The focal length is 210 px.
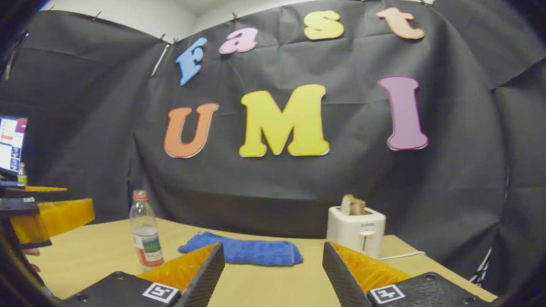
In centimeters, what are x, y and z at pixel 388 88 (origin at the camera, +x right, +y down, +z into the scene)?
(39.9, -25.7, 57.8)

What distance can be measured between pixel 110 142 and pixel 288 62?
3.544 ft

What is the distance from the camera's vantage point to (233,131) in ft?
2.725

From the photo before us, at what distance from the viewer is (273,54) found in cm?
85.3

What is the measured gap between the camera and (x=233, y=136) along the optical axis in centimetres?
82.5

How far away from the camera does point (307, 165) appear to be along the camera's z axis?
2.261 feet

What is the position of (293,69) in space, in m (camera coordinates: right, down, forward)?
(0.087, -0.409, 0.788)

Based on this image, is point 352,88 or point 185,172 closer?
point 352,88

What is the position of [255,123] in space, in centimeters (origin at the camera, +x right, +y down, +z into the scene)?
(-7.1, -13.7, 80.3)

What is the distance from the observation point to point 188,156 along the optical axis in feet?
2.868

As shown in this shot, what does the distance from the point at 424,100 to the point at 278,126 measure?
22.16 inches

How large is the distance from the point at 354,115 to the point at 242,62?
627 millimetres

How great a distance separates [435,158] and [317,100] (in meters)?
0.491

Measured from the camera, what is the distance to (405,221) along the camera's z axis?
1.781ft

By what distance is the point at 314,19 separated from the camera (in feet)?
2.636

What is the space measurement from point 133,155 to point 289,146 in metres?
0.919

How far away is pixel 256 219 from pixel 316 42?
904 millimetres

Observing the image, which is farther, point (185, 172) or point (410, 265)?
point (185, 172)

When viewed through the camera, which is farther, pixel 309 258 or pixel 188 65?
pixel 188 65

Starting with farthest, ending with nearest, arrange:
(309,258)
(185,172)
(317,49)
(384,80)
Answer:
(185,172)
(317,49)
(384,80)
(309,258)

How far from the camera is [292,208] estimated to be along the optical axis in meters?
0.682

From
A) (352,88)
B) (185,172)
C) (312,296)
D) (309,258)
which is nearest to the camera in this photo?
(312,296)

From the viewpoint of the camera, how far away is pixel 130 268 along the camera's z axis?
0.992 feet
